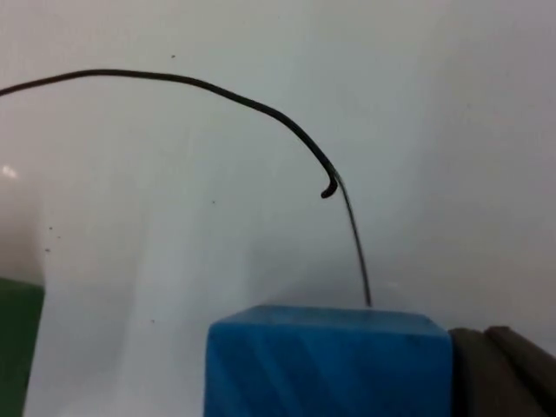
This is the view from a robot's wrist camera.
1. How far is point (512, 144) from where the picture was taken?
0.147 m.
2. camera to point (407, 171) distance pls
0.151 m.
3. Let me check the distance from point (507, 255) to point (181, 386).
0.100 m.
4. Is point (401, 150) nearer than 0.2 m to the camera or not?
Yes.
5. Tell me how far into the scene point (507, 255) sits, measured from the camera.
0.145 m.
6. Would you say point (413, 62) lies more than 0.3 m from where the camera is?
No.
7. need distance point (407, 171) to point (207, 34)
0.074 m.
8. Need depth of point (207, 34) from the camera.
0.164 m.
